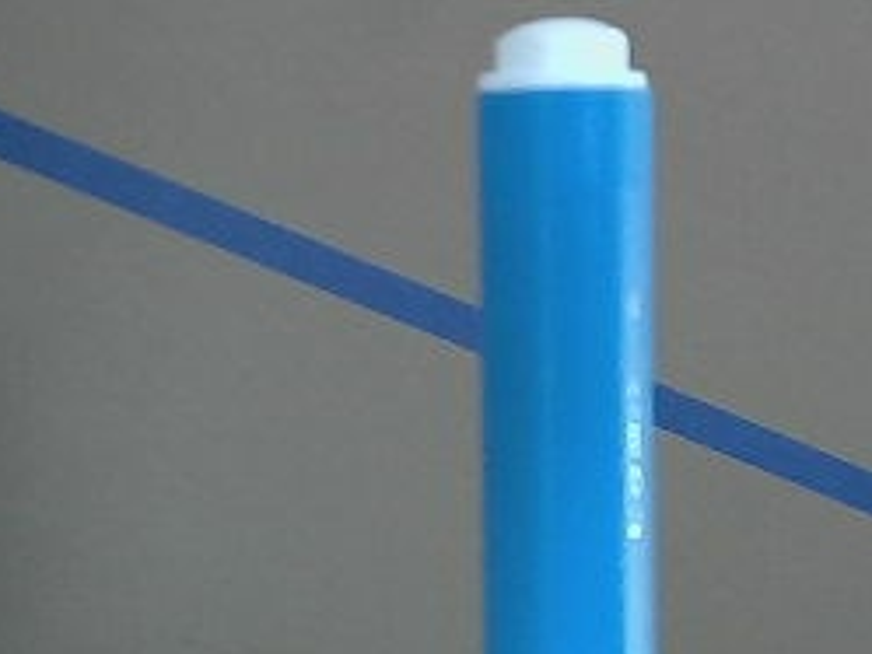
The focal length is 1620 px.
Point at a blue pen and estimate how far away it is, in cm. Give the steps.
Position in the image: (562, 96)
Edges: (484, 511), (649, 510)
Span in the image = sqrt((649 - 484)^2 + (511 - 510)^2) = 165 px
Actual span: about 1.3 cm
Depth = focal length * actual span / span in the image = 1620 * 1.3 / 165 = 12.8 cm
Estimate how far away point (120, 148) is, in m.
0.354
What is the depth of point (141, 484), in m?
0.377
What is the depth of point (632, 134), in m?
0.143
